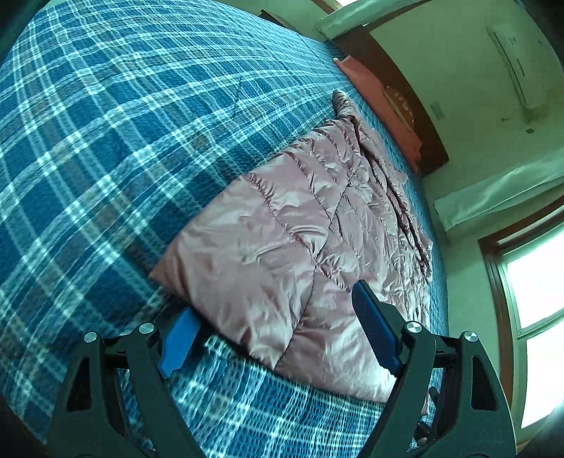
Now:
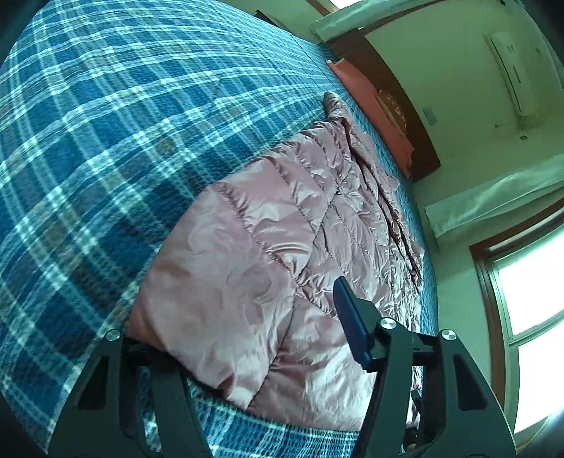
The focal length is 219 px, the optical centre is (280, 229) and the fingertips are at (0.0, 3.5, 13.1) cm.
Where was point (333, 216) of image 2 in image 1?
[346, 205]
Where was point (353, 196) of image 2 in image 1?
[363, 188]
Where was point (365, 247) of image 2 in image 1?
[375, 235]
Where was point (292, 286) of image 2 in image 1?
[312, 263]
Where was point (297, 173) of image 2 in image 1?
[313, 166]
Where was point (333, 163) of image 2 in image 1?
[344, 158]
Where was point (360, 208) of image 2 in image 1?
[370, 199]
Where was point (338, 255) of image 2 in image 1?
[351, 240]
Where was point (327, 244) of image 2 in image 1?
[341, 229]
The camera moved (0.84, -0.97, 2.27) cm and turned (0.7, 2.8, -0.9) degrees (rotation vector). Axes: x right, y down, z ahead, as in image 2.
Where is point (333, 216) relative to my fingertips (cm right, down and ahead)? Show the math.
Same point in image 1: (346, 205)
Lens distortion: small
Without the rotation = (346, 205) rotated by (-0.7, -2.8, 0.9) degrees = (335, 209)
Disparity in y = 209 - 216 = -7 px, too small to triangulate
Depth: about 22.1 cm
Right of the camera: about 5.5 cm
Down from the camera: about -1.3 cm
Offset = (right, down, depth) - fingertips = (5.5, -1.3, 22.1) - (0.0, 3.5, 13.1) = (5.5, -4.8, 9.0) cm
Would the fingertips close on that exact spot? no
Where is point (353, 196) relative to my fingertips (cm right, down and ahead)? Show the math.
Same point in image 1: (363, 188)
Lens distortion: small
Without the rotation = (363, 188) rotated by (-0.7, -2.8, 0.9) degrees = (351, 193)
Disparity in y = 193 - 196 = -3 px, too small to triangulate
Depth: about 28.3 cm
Right of the camera: about 9.9 cm
Down from the camera: about -4.5 cm
Offset = (right, down, depth) - fingertips = (9.9, -4.5, 28.3) - (0.0, 3.5, 13.1) = (9.9, -8.0, 15.2) cm
Would the fingertips close on that exact spot? no
